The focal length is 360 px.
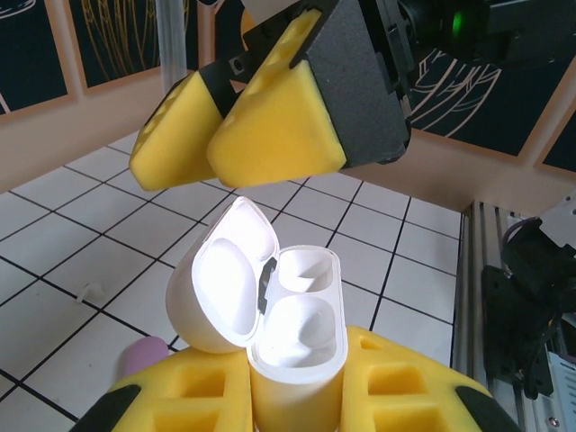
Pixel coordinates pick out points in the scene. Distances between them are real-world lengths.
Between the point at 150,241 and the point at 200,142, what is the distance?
386 mm

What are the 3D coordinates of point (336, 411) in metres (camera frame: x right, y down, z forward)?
(0.010, 0.039, 0.070)

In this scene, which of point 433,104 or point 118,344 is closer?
point 118,344

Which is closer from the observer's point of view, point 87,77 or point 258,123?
point 258,123

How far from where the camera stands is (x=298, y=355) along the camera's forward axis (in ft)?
0.24

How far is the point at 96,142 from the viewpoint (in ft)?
2.37

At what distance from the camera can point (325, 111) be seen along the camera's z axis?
101mm

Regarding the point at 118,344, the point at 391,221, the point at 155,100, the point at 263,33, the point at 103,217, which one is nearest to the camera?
the point at 263,33

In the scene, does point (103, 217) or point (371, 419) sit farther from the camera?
point (103, 217)

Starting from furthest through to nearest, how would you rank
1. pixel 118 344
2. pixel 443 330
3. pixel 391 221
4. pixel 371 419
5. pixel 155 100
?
pixel 155 100
pixel 391 221
pixel 443 330
pixel 118 344
pixel 371 419

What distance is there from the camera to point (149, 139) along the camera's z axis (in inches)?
6.26

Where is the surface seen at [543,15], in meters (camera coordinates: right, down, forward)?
(0.135, -0.106, 0.186)

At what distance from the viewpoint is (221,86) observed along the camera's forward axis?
186 millimetres

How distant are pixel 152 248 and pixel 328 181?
1.208 ft

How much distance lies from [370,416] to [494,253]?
64.2 centimetres

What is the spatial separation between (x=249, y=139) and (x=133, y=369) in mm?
343

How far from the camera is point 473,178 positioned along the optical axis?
28.10 inches

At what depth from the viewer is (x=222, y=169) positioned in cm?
10.7

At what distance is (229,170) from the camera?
10.7cm

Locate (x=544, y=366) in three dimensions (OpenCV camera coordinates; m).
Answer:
(0.310, 0.179, 0.424)

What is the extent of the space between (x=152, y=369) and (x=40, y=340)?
41.0cm

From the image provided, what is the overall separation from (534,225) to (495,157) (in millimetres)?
317

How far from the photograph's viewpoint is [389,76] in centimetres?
13.8
